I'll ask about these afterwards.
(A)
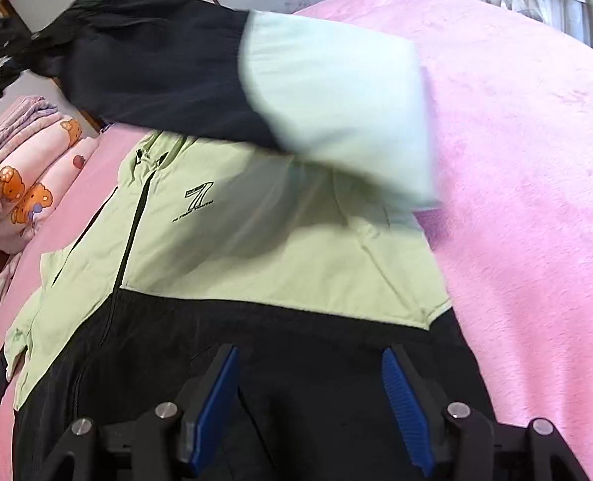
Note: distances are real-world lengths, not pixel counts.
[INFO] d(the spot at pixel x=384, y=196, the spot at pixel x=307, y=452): 14 cm.
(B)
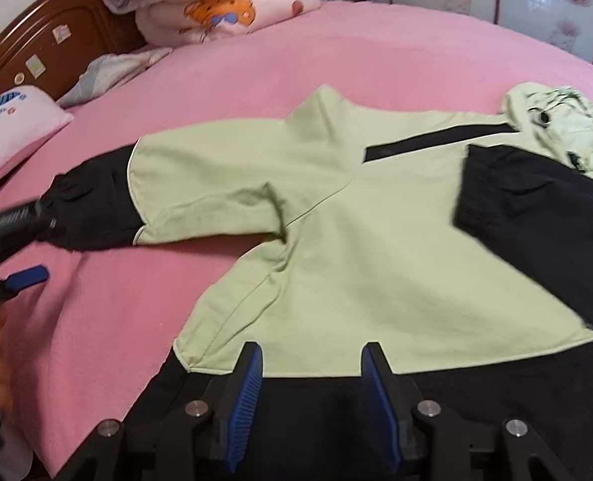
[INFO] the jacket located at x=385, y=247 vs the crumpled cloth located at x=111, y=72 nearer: The jacket.
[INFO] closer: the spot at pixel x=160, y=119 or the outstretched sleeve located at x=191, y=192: The outstretched sleeve located at x=191, y=192.
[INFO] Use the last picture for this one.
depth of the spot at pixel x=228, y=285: 20 cm.
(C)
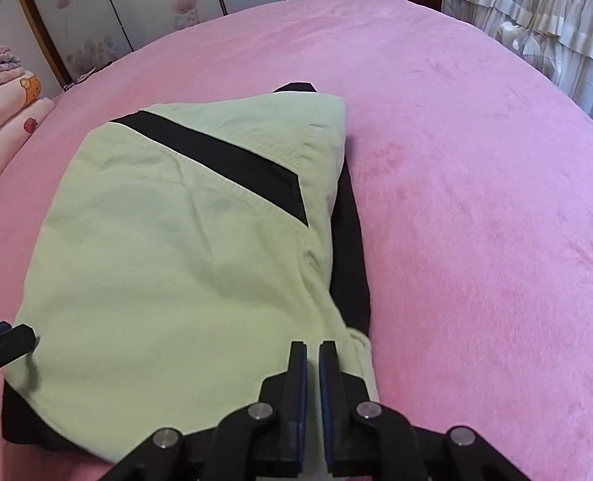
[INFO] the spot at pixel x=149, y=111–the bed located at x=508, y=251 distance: 35 cm.
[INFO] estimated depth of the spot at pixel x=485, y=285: 14 cm.
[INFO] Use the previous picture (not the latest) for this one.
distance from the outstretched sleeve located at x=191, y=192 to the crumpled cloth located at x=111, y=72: 73 cm.
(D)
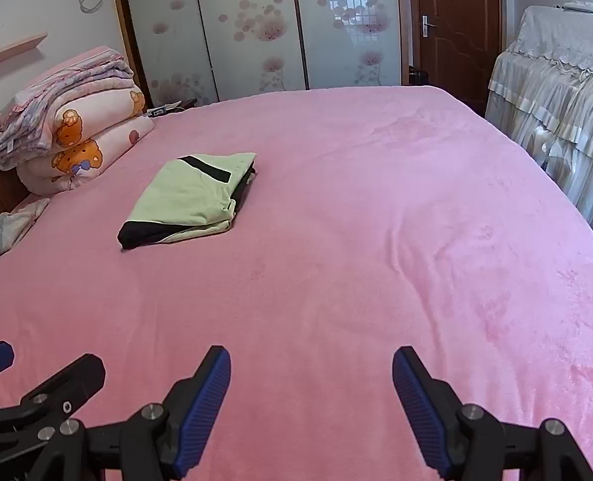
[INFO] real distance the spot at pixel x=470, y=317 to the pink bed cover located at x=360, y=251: 19 cm.
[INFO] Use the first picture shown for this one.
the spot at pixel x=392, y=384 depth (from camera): 10 cm.
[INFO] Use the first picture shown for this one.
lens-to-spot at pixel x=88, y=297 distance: 29 cm.
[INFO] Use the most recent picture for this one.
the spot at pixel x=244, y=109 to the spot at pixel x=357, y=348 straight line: 122 cm.
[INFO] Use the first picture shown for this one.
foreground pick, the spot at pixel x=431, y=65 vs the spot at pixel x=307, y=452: The spot at pixel x=307, y=452.
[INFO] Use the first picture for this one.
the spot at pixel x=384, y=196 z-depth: 18 cm.
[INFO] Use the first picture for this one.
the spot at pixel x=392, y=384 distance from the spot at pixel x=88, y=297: 34 cm.
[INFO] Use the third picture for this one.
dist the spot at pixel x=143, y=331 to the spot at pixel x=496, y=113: 34 cm.
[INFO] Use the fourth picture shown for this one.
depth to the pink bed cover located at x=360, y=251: 46 cm.
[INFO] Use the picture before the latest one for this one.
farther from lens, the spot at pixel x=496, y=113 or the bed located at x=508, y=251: The spot at pixel x=496, y=113.
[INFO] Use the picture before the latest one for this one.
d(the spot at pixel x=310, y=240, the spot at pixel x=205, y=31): 101 cm.
